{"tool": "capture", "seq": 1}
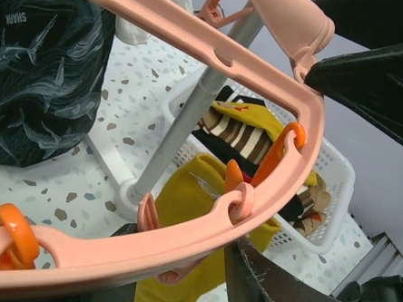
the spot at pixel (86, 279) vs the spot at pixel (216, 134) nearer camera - the spot at pixel (86, 279)
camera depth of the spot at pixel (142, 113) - 64.7 centimetres
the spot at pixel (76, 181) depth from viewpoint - 50.5 centimetres
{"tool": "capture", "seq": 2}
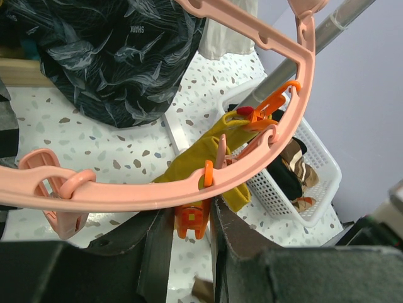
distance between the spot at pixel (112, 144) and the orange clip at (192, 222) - 38.7 centimetres
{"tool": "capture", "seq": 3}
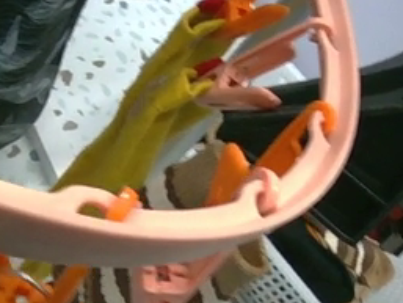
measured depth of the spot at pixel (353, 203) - 27.6 centimetres
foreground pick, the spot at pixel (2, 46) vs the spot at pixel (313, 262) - the spot at pixel (2, 46)
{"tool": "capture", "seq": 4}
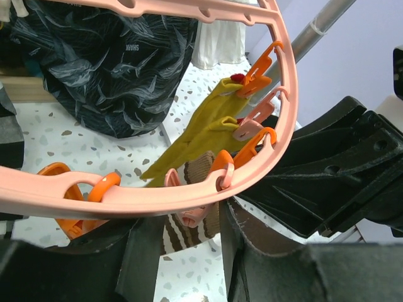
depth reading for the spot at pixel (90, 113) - 45.9 centimetres
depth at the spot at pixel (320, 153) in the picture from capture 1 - 71.7 centimetres
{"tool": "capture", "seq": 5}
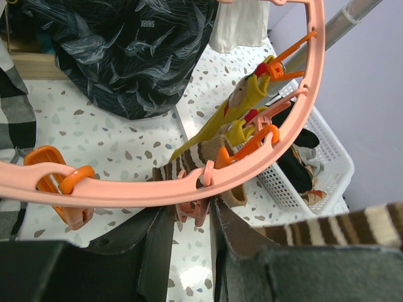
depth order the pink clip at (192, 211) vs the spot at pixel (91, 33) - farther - the spot at pixel (91, 33)
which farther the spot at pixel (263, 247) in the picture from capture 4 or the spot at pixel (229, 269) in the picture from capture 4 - the spot at pixel (229, 269) in the picture from capture 4
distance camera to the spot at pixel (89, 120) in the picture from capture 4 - 47.1 centimetres
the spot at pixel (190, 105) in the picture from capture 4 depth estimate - 66.9 centimetres
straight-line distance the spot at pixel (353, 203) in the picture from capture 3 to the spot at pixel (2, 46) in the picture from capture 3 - 29.7 centimetres
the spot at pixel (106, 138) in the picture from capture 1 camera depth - 55.4 centimetres
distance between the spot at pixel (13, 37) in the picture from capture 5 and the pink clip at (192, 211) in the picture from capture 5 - 46.8 centimetres
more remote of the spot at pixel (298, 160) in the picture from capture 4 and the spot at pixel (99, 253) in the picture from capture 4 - the spot at pixel (298, 160) in the picture from capture 4
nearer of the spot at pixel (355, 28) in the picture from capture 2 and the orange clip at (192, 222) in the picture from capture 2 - the orange clip at (192, 222) in the picture from capture 2
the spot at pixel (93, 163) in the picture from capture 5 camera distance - 43.4 centimetres
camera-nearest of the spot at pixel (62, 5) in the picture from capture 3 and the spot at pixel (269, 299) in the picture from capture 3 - the spot at pixel (62, 5) in the picture from capture 3
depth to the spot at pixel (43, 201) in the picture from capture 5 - 9.8 centimetres
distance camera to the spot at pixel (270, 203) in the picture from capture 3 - 18.2 centimetres
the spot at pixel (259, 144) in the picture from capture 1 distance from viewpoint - 63.7 centimetres
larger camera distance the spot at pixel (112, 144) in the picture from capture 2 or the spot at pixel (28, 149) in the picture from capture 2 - the spot at pixel (112, 144) in the picture from capture 2
